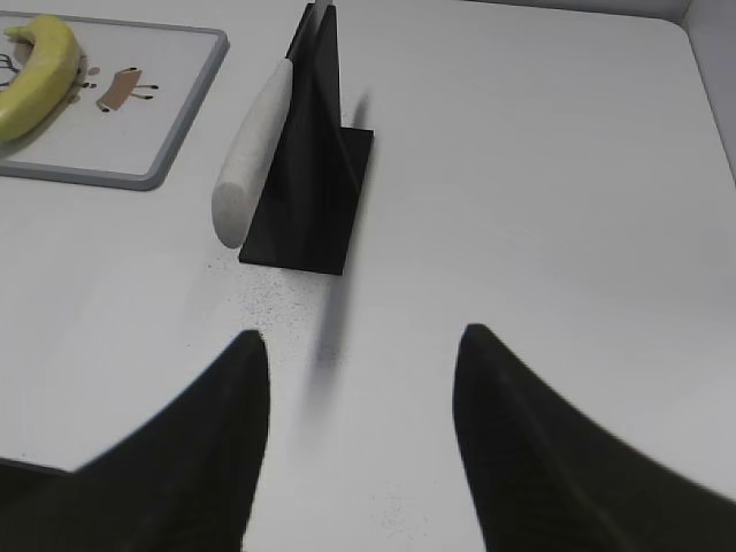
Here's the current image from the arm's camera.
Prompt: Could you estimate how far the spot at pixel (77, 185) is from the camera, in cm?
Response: 46.9 centimetres

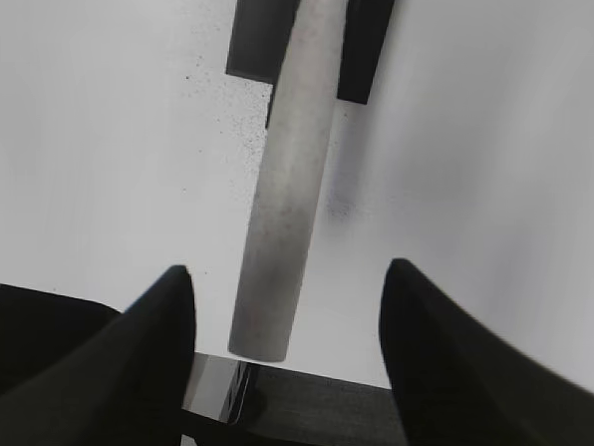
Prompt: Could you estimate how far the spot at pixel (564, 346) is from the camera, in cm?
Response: 33.0 centimetres

